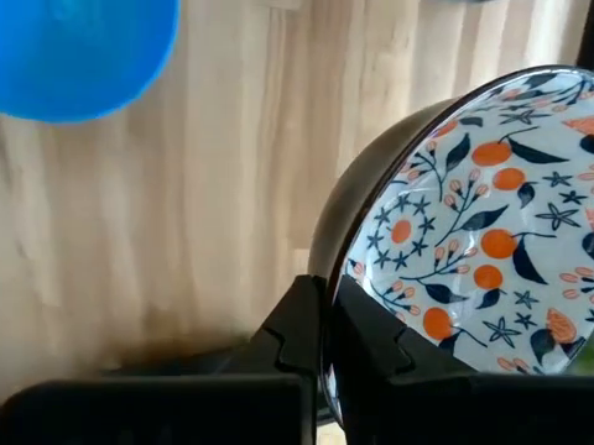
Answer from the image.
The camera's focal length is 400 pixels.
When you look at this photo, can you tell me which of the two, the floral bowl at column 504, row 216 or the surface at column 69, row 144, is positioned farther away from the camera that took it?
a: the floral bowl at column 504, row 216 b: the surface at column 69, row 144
b
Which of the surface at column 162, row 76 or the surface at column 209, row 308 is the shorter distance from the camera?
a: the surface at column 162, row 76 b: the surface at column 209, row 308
a
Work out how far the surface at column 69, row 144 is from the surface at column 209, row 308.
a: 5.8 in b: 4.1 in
a
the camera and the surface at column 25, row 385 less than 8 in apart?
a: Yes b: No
b
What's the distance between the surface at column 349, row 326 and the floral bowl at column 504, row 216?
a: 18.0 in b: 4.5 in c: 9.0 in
b
